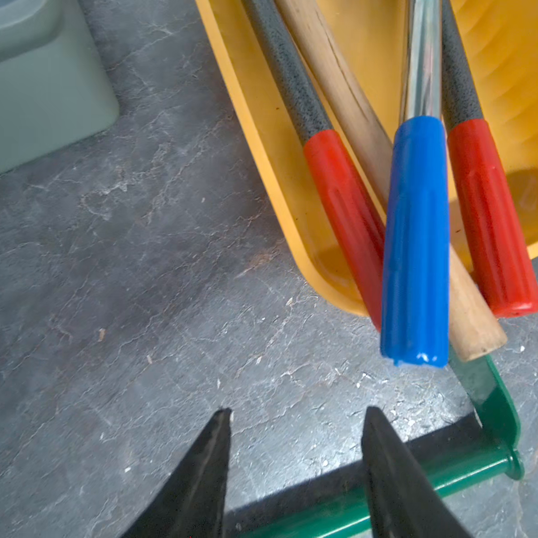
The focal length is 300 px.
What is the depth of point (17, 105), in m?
0.180
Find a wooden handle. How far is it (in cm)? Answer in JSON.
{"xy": [478, 337], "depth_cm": 14.6}
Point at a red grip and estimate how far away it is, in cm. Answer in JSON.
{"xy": [493, 230], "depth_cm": 16.2}
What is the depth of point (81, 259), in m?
0.230
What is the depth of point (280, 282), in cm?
24.0
